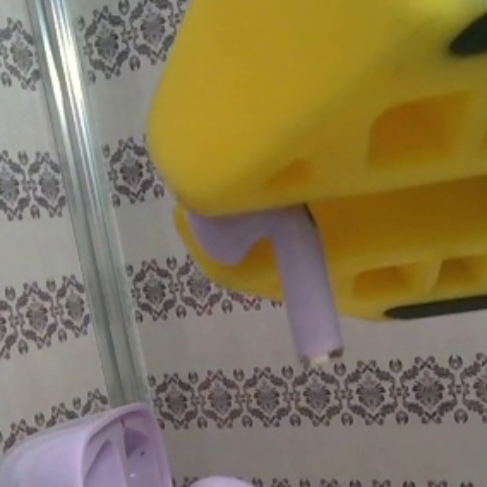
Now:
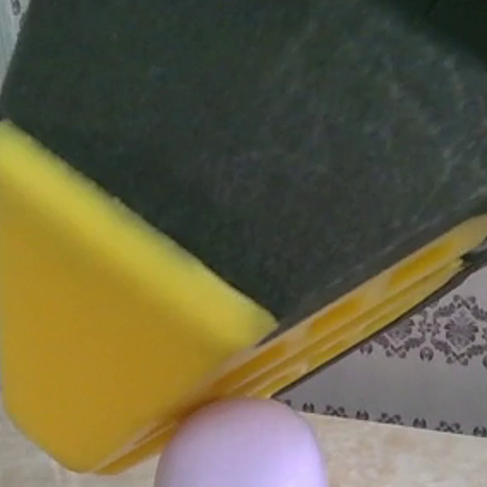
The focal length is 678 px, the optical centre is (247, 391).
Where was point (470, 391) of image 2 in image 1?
out of view
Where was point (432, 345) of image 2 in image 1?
out of view
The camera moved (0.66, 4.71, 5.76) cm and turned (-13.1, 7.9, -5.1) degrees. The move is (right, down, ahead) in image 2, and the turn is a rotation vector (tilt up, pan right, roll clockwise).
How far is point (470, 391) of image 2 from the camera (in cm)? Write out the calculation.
Match in image 1: out of view, so can't triangulate
Depth ≈ 66.2 cm
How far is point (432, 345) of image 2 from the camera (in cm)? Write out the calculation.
Match in image 1: out of view, so can't triangulate
Depth ≈ 65.6 cm
